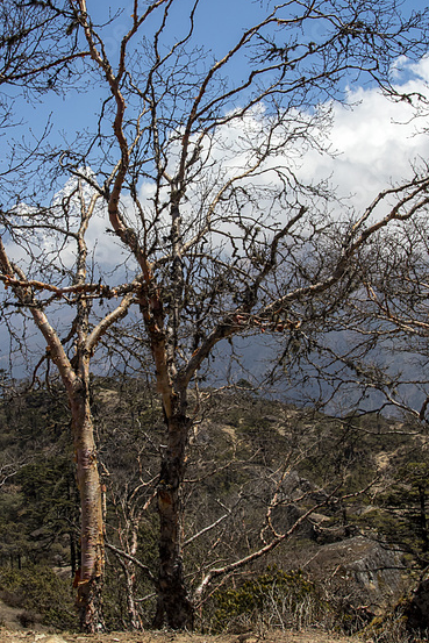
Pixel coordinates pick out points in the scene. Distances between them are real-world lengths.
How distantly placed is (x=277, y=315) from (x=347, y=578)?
7612 millimetres

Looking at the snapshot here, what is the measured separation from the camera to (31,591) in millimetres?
19098

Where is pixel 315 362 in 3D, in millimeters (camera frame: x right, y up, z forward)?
(1021, -403, 7041)

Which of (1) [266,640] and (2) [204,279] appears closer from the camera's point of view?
(1) [266,640]

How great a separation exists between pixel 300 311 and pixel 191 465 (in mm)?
4323

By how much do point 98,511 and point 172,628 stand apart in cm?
127

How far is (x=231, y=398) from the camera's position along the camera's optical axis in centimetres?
890

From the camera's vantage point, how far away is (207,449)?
10.0m

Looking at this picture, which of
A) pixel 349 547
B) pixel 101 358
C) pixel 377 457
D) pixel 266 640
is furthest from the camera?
pixel 377 457

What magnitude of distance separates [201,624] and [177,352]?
281 centimetres

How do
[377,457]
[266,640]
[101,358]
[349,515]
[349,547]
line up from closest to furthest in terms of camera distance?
[266,640] → [101,358] → [349,547] → [349,515] → [377,457]

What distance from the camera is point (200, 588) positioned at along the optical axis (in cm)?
712

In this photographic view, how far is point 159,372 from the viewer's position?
6.46m

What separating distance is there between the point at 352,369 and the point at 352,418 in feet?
2.03

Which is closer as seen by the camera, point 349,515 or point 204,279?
point 204,279

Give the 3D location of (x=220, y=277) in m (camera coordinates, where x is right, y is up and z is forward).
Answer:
(0.05, 0.43, 6.54)

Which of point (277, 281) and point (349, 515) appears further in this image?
point (349, 515)

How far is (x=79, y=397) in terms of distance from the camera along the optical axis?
6.73m

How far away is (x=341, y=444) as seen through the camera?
306 inches

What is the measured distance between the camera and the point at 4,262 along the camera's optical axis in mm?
6595

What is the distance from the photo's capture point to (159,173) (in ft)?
22.4

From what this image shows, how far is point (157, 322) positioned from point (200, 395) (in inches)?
70.4

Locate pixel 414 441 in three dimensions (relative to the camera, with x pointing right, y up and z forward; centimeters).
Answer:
(271, -161, 958)
